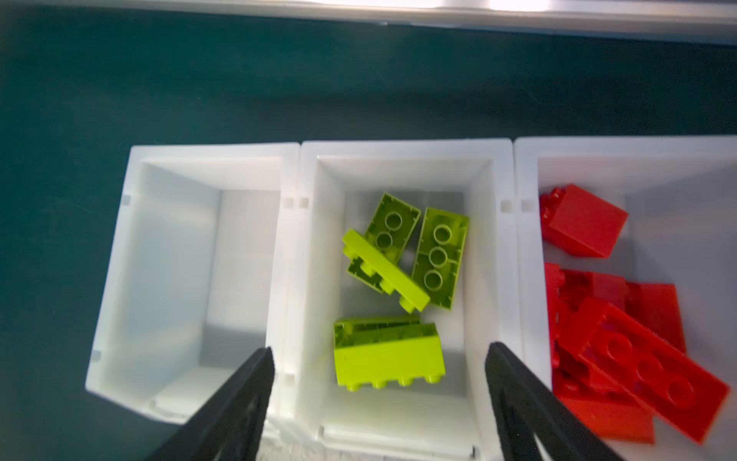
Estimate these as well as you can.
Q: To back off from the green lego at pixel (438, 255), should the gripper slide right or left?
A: left
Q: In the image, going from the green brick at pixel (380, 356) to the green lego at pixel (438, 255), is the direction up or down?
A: up
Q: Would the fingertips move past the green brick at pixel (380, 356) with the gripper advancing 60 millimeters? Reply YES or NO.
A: YES
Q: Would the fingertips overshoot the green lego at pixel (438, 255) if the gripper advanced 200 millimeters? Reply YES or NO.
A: YES
